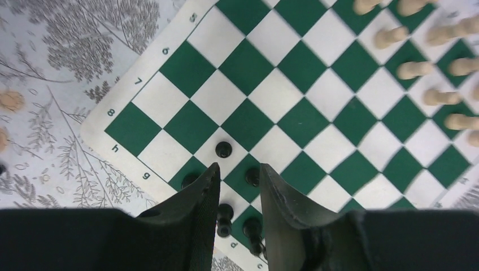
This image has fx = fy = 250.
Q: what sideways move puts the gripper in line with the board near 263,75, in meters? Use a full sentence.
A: Centering the tool tip on the board near 263,75 calls for a sideways translation of 0.021 m to the right.
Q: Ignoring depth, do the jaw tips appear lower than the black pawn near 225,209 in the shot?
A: No.
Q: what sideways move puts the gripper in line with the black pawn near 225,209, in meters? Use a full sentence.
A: Centering the tool tip on the black pawn near 225,209 calls for a sideways translation of 0.015 m to the left.
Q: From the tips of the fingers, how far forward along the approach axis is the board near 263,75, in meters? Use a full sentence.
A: The forward distance from the fingertips along the approach axis to the board near 263,75 is 0.106 m.
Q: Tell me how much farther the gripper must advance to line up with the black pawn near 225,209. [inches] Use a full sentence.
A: The fingertips would draw even with the black pawn near 225,209 after a forward move of 0.6 in.
